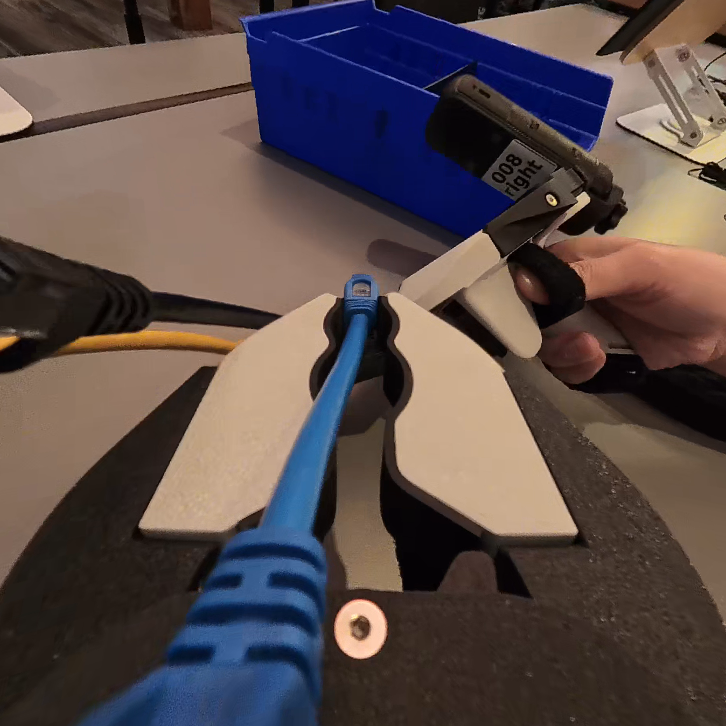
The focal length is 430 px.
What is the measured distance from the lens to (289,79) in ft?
1.127

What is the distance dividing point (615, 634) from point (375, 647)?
0.030 m

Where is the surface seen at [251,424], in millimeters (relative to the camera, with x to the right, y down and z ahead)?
(-21, 11, 82)

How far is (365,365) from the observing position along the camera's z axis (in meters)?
0.166

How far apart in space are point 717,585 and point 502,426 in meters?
0.222

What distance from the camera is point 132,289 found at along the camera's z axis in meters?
0.094

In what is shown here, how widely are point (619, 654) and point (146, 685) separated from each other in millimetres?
51

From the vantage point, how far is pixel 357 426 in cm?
24.1

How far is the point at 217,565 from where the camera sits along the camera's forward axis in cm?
6.4

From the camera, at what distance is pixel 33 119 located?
1.230 feet

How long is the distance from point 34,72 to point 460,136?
1.552 feet

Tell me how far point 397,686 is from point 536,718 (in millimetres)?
14

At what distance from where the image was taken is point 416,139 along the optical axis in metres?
0.322

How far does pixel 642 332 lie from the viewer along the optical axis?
0.756ft

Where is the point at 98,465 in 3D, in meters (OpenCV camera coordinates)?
(-0.045, 0.016, 0.075)

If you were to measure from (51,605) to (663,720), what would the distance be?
70 millimetres

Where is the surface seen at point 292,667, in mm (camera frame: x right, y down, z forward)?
(-8, 32, 49)

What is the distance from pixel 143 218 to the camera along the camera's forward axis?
317mm
